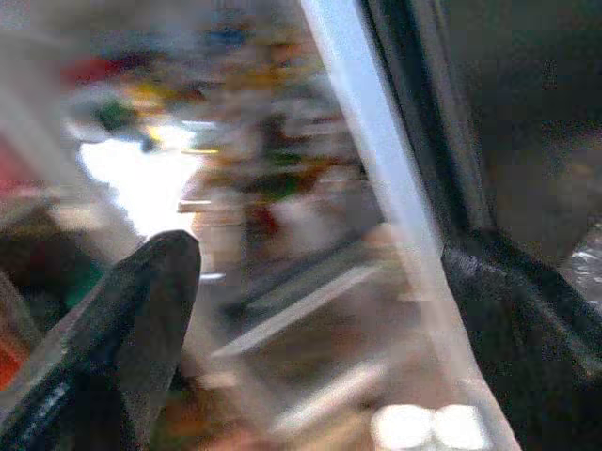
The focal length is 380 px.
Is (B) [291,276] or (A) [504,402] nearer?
(A) [504,402]

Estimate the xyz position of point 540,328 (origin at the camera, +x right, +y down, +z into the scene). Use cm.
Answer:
(4.1, 1.9, 6.5)

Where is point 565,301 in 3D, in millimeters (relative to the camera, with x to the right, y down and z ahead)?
(46, 14, 64)

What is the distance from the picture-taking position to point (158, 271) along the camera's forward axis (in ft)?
0.243

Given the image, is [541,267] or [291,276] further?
[291,276]

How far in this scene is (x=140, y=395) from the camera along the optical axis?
0.068 metres

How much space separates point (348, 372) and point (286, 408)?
0.163 meters

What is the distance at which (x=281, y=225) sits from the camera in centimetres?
83.1

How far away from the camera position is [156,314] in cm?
7.2

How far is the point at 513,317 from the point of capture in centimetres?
7.1

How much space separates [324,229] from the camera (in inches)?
33.63

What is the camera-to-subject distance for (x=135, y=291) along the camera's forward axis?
6.8 centimetres

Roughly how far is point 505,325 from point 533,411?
15 millimetres

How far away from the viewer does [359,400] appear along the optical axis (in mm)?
871

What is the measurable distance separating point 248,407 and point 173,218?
49.6 centimetres

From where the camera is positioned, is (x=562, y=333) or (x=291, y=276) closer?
(x=562, y=333)

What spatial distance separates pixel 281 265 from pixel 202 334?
0.230 m

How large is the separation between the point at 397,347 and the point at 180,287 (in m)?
0.877

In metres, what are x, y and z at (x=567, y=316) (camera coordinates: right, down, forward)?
(0.044, 0.016, 0.062)

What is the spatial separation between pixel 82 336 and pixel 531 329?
76 millimetres

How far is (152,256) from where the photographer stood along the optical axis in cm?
7.9
